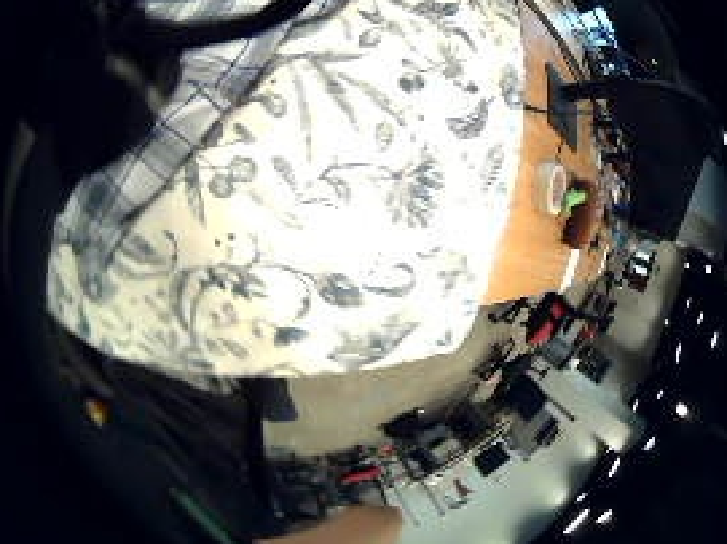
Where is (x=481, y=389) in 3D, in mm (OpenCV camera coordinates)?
(1370, 1433, 2073)

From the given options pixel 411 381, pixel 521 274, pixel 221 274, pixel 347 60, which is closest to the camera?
pixel 347 60

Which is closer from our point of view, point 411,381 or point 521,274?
point 521,274

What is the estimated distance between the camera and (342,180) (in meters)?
0.154

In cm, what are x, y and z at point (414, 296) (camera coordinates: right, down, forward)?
(6.0, 2.9, 24.2)

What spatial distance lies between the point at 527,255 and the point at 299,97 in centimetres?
44.8

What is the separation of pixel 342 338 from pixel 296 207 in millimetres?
152

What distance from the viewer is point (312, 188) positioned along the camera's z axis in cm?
15.0

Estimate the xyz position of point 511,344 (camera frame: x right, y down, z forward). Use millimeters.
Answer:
(1678, 881, 2018)

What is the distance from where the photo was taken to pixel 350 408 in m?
1.490

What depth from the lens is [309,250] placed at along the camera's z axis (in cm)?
17.2

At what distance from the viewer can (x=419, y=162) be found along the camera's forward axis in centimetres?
16.8

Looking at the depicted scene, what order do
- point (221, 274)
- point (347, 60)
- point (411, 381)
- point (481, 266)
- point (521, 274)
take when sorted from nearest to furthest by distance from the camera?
point (347, 60), point (221, 274), point (481, 266), point (521, 274), point (411, 381)

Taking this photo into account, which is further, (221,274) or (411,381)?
(411,381)

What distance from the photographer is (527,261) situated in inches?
13.76

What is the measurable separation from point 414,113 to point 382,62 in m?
0.053

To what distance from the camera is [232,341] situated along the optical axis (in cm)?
18.6

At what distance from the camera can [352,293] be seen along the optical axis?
20.8cm

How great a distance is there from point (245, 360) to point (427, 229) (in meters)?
0.242

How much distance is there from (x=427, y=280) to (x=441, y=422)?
267.9 centimetres

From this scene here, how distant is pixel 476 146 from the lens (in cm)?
17.8

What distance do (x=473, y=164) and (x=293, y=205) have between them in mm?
190

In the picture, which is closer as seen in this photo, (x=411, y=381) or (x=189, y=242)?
(x=189, y=242)
